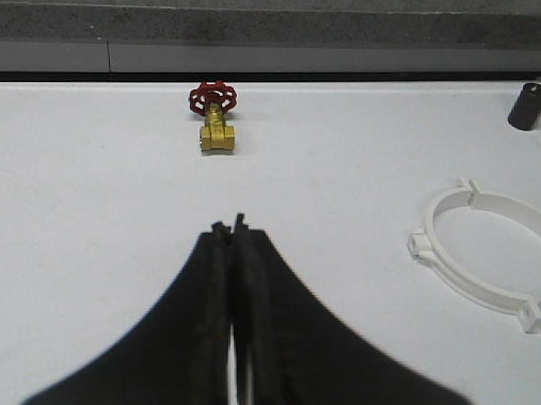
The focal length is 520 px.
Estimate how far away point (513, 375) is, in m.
0.368
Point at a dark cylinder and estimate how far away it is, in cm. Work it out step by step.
Position in the image: (530, 104)
Opposite edges: (518, 128), (540, 85)
Apparent span = √((540 - 518)² + (128 - 85)²) = 48 px
Actual span ≈ 5.1 cm
Depth = focal length · actual span / apparent span = 520 · 5.1 / 48 = 55.2 cm
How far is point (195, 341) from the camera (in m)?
0.074
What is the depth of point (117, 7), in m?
0.558
